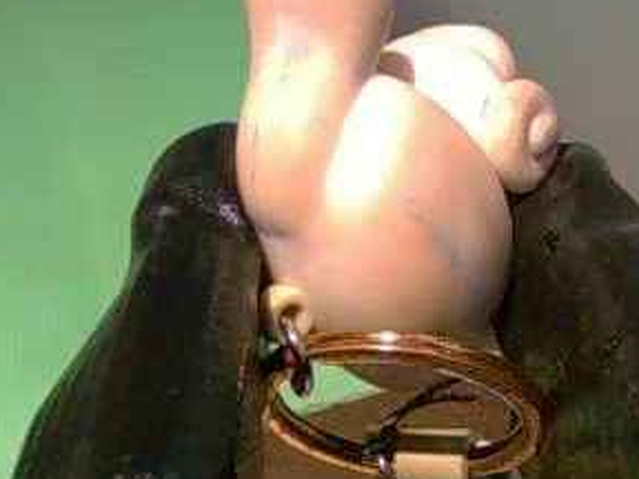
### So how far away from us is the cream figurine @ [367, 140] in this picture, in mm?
77

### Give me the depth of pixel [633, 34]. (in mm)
266

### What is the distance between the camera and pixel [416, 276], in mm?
78

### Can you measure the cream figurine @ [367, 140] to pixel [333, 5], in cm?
1.2

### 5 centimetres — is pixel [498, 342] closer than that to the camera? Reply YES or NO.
NO

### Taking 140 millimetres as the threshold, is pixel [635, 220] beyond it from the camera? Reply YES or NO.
NO

